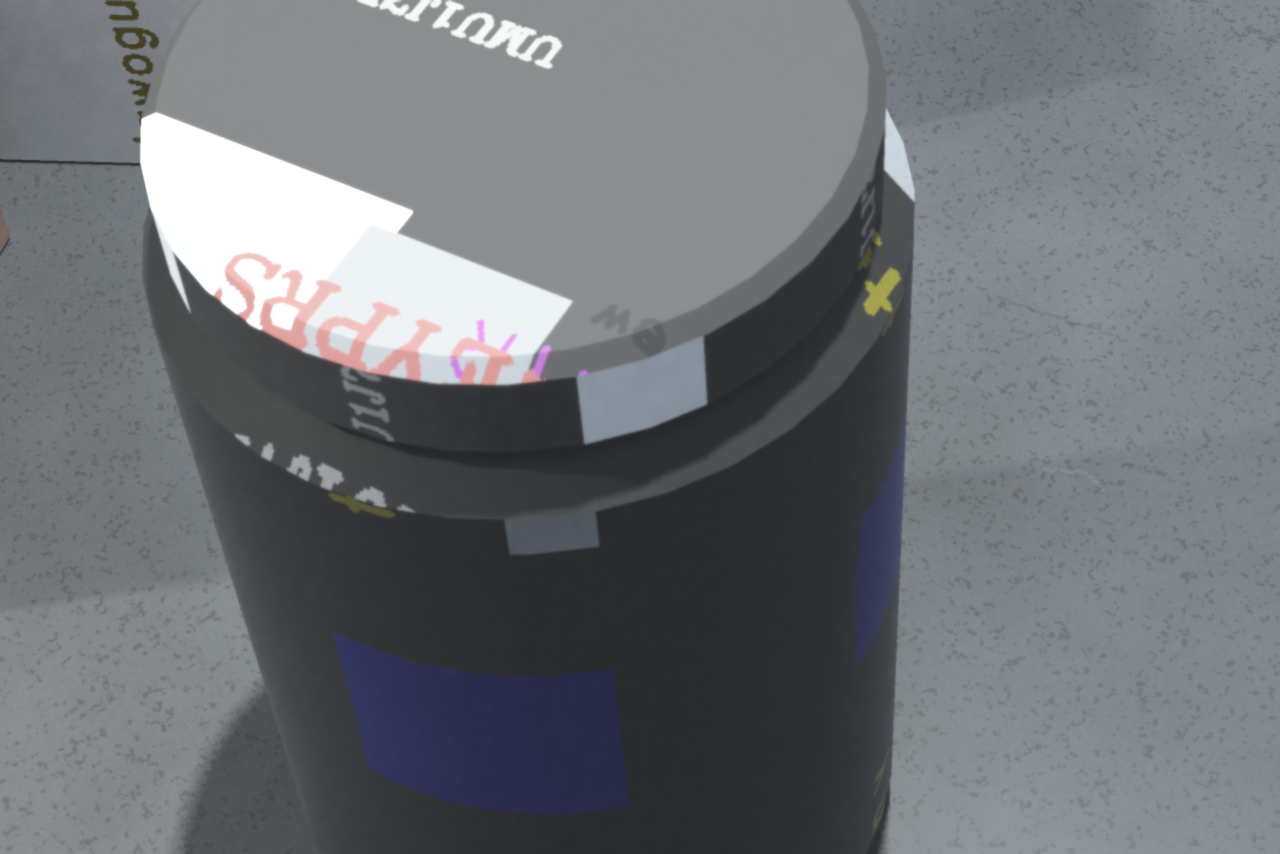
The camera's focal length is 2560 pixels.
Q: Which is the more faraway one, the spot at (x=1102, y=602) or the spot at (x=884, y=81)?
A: the spot at (x=1102, y=602)
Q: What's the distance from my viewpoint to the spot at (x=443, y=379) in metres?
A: around 0.258 meters
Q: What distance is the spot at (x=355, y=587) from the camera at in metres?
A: around 0.287 meters
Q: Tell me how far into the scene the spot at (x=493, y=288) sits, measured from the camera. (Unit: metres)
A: around 0.263 meters
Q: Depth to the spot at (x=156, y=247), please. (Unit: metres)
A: around 0.294 meters
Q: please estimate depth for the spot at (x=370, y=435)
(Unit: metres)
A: around 0.268 meters
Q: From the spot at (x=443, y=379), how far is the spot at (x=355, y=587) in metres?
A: around 0.039 meters
